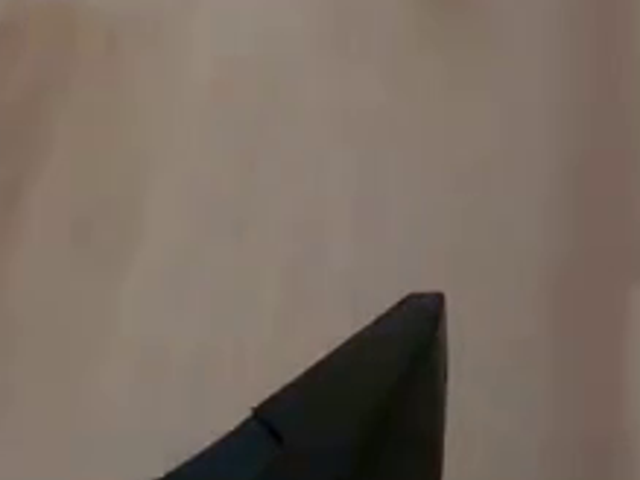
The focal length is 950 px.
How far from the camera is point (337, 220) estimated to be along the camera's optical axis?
7.04 inches

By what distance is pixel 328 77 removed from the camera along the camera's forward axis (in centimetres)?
19.3

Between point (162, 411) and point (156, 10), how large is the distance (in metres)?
0.088

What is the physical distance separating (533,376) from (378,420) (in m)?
0.089

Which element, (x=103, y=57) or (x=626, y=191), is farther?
(x=103, y=57)

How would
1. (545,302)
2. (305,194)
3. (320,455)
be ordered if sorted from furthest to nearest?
(305,194) → (545,302) → (320,455)

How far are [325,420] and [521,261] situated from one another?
9.8cm

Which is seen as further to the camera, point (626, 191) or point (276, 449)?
point (626, 191)

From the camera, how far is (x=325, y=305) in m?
0.172

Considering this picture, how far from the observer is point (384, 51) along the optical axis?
0.631ft

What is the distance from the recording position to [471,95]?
0.600ft

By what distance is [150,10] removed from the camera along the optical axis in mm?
212

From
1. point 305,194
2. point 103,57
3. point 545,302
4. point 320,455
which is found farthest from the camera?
point 103,57

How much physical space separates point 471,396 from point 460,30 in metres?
0.076

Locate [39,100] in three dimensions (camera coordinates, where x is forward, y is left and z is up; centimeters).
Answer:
(20.7, 5.7, 2.9)

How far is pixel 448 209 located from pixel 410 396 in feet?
0.309

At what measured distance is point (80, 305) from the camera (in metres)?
0.184

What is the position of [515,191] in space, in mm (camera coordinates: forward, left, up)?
(172, -36, 9)

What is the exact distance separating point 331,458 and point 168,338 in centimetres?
11.1

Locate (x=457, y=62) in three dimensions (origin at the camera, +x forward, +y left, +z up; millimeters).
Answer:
(187, -28, 36)

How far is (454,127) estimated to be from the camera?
0.594 ft

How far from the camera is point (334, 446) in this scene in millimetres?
71

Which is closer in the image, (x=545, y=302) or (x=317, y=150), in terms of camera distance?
(x=545, y=302)
